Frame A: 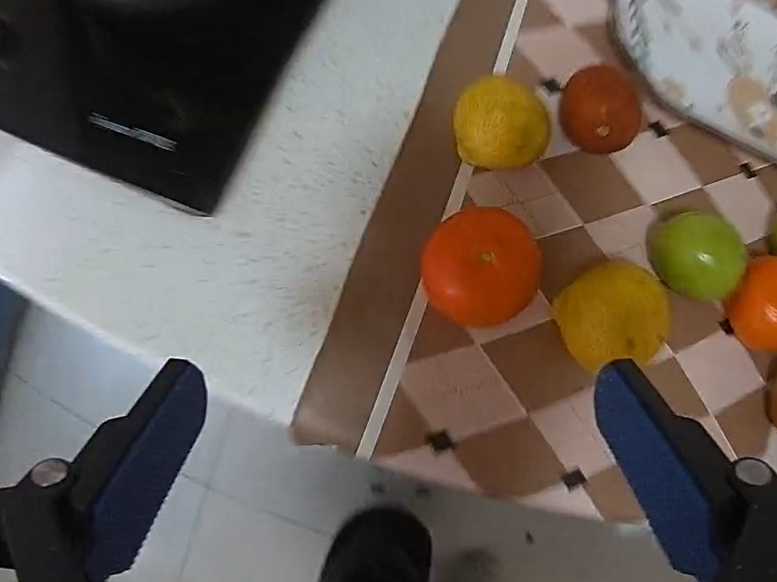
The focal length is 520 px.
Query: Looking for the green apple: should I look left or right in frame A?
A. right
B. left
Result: A
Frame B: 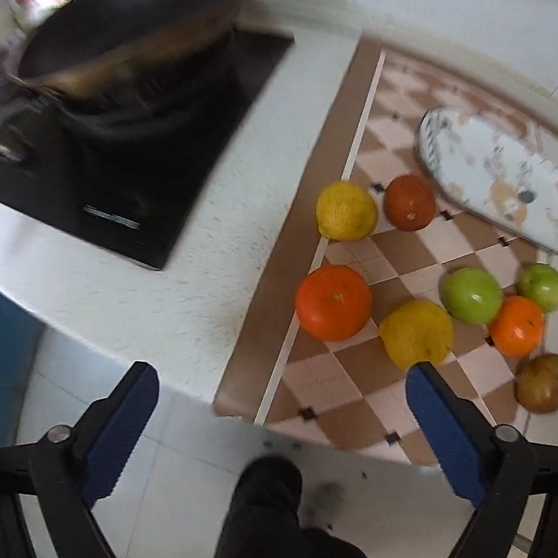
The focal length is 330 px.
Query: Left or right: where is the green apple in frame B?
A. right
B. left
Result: A
